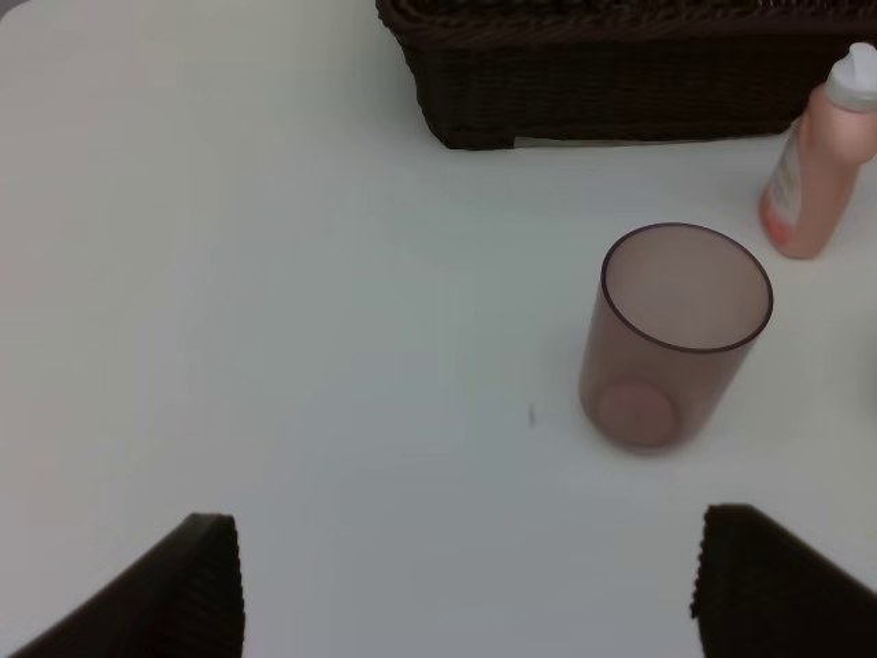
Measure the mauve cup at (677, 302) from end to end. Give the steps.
True span ≈ 10.5 cm
Opposite edges: (600, 429), (720, 234)
Apparent span = sqrt((720 - 600)^2 + (429 - 234)^2) = 229 px
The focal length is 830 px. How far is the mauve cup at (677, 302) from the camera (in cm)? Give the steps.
Depth = focal length * true span / apparent span = 830 * 10.5 / 229 = 38.1 cm
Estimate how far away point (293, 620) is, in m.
0.356
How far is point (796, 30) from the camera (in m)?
0.451
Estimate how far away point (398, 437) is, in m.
0.408
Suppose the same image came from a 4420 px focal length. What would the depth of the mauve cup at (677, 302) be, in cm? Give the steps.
Depth = focal length * true span / apparent span = 4420 * 10.5 / 229 = 202.7 cm
